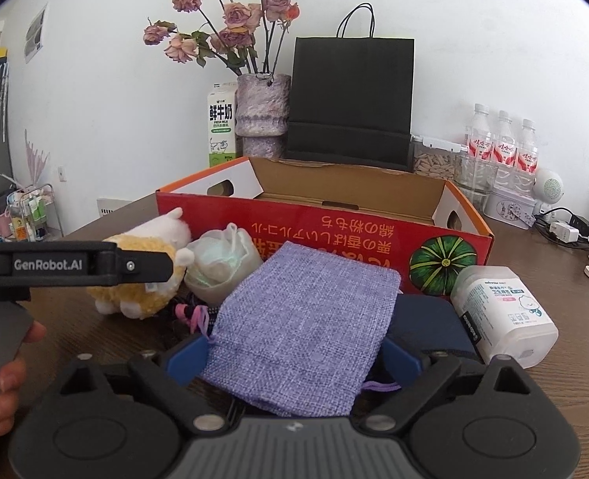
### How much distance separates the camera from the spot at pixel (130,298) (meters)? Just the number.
0.167

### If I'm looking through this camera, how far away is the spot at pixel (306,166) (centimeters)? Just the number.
45.1

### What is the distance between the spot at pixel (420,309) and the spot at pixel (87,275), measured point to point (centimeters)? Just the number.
19.5

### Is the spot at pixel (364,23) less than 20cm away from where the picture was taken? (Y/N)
N

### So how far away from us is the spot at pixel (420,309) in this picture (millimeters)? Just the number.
181

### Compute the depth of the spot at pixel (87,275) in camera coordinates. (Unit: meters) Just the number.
0.102

